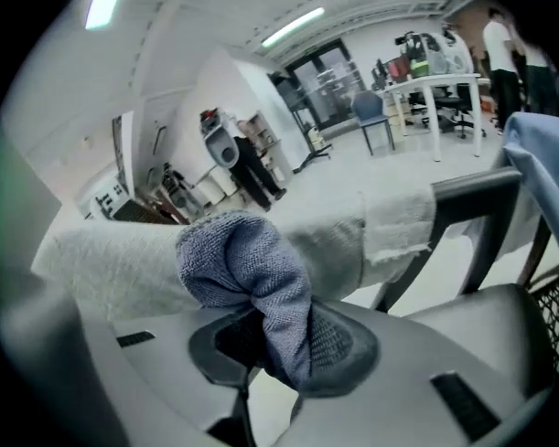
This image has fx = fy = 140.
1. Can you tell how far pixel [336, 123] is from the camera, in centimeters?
The depth is 367.2 centimeters.
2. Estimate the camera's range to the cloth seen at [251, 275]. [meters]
About 0.085 meters from the camera.
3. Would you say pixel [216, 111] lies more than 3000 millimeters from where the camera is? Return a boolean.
False
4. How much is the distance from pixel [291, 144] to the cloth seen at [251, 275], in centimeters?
It's about 291.5 centimeters.
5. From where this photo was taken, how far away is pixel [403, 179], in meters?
About 0.960 meters from the camera.
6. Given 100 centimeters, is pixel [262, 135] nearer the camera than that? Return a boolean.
False
